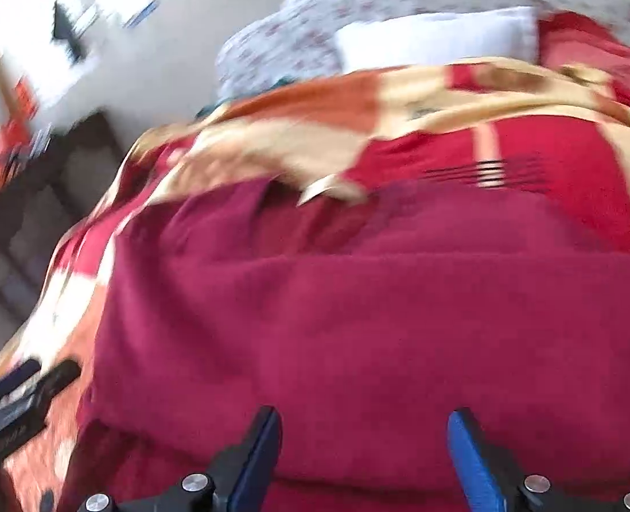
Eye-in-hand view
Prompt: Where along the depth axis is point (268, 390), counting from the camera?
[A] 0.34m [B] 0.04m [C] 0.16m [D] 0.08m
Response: [C]

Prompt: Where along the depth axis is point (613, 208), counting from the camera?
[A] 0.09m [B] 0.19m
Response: [B]

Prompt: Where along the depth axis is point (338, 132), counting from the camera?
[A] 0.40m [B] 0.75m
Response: [A]

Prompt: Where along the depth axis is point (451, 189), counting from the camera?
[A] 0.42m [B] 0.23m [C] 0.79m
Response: [B]

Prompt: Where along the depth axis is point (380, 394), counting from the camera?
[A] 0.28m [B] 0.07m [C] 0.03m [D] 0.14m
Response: [D]

